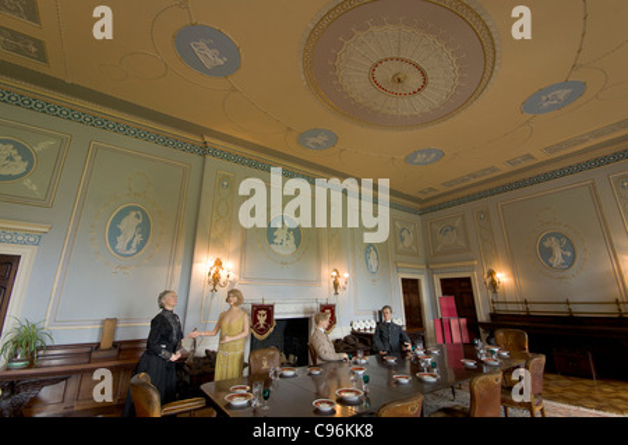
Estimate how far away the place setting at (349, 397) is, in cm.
213.0
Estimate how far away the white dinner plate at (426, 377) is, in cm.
262.1
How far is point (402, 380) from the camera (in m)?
2.605
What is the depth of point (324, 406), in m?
1.938
